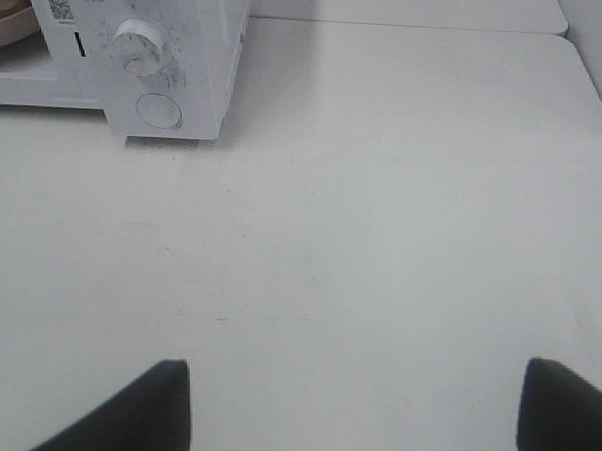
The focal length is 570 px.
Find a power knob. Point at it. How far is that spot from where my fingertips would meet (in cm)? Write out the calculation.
Where the fingertips would meet: pixel (358, 400), depth ≈ 12.0 cm
Power knob: pixel (141, 42), depth ≈ 41.7 cm
Forward = object depth - fingertip depth = 41.7 - 12.0 = 29.7 cm
Right of the fingertips ≈ -15.7 cm
Down from the fingertips ≈ -18.3 cm
Total distance = √(forward² + right² + down²) = √(29.7² + (-15.7)² + (-18.3)²) = 38.3 cm
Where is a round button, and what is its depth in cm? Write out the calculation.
Position in the image: (158, 109)
Edges: (137, 111), (181, 111)
Span in pixels = 181 - 137 = 44 px
True span ≈ 3.7 cm
Depth = focal length × true span / span in pixels = 570 × 3.7 / 44 = 47.9 cm
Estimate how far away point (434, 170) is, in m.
0.529
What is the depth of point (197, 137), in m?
0.507
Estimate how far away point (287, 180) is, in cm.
50.6
